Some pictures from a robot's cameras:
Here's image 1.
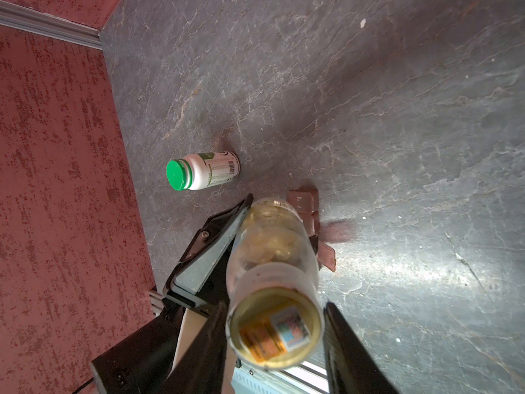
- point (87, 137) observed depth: 64.1 centimetres
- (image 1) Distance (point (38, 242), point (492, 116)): 84.4 centimetres
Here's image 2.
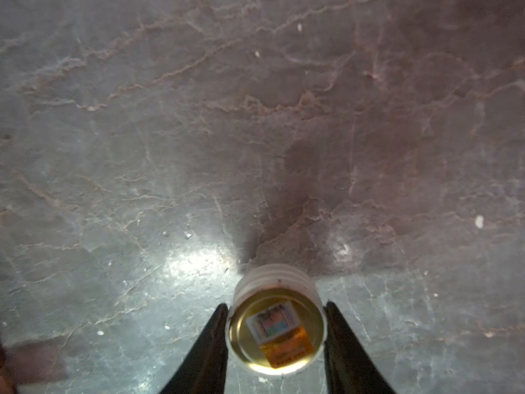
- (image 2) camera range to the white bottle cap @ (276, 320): 8.1 centimetres
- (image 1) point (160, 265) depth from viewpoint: 65.2 centimetres
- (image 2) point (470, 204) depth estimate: 9.7 centimetres
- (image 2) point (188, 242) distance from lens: 11.1 centimetres
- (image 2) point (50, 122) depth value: 9.9 centimetres
